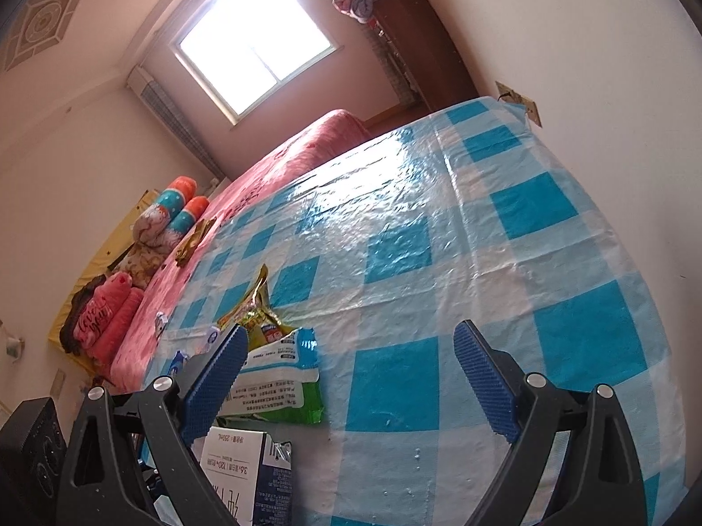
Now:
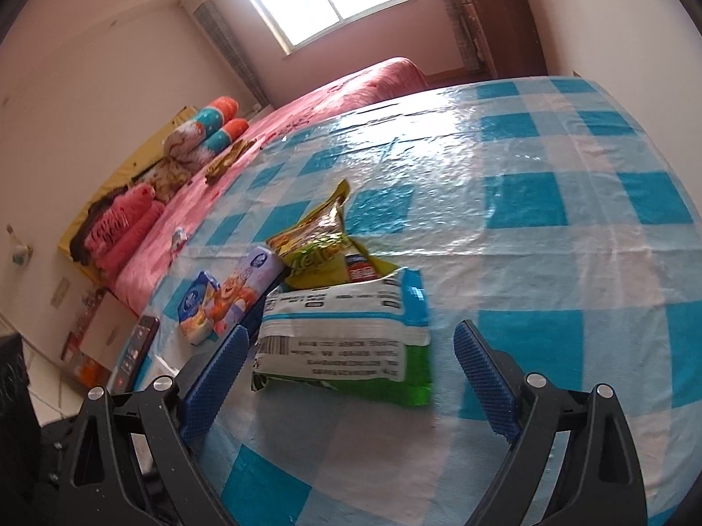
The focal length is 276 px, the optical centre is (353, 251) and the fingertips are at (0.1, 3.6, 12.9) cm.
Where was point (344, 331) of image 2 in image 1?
[260, 379]
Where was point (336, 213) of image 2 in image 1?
[256, 294]
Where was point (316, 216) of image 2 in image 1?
[246, 297]
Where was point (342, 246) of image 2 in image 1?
[258, 320]
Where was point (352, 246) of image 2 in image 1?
[266, 318]
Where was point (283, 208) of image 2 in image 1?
[232, 290]
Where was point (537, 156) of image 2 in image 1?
[415, 204]
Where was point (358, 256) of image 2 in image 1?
[270, 325]
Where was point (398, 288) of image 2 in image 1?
[292, 344]
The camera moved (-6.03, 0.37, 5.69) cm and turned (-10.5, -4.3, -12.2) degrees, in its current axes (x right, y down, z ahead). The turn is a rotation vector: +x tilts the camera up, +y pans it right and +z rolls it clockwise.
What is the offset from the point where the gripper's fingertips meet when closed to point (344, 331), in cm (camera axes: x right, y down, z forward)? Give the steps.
Same point in image 1: (260, 379)
Lens distortion: too large to triangulate
Depth ~ 12.6 cm
Right of the camera ~ -0.5 cm
Down from the camera ~ 3.8 cm
From the fingertips = (right, down, depth) - fingertips = (-0.5, 3.8, 12.6) - (0.1, 3.6, 12.9) = (-0.6, 0.2, -0.3) cm
Would closing now pinch that exact spot? yes
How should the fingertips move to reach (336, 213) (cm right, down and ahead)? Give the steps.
Same point in image 1: (256, 294)
Lens distortion: too large to triangulate
Depth ~ 18.9 cm
Right of the camera = (x - centre x) * depth / focal length = (336 - 353) * 18.9 / 276 = -1.2 cm
Down from the camera = (y - centre y) * depth / focal length = (213 - 251) * 18.9 / 276 = -2.6 cm
From the fingertips = (right, down, depth) - fingertips = (-1.2, -2.6, 18.9) - (0.1, 3.6, 12.9) = (-1.3, -6.2, 6.0) cm
Would closing now pinch that exact spot? no
